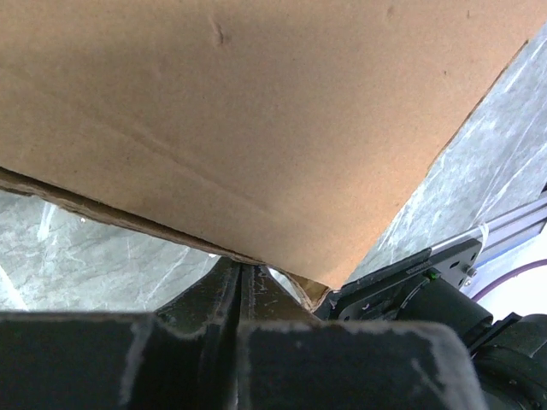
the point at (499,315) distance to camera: 565 millimetres
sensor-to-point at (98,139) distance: 76 millimetres
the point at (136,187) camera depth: 84 millimetres
